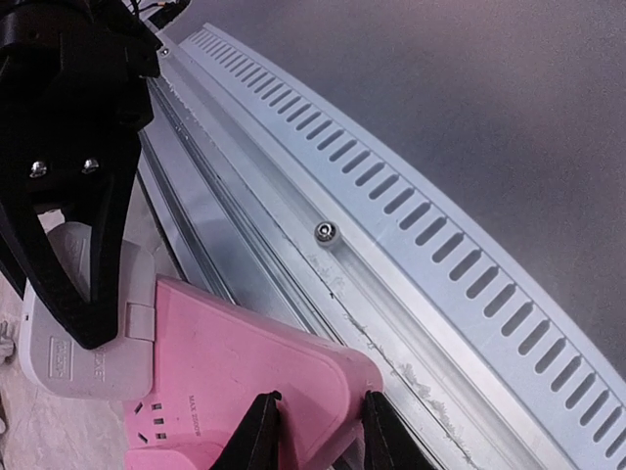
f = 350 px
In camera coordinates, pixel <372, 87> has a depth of 193 millimeters.
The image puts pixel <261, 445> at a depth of 68 millimeters.
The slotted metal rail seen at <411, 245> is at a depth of 149 millimeters.
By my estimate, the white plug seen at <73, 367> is 97 millimeters from the camera.
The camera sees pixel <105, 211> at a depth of 109 millimeters.
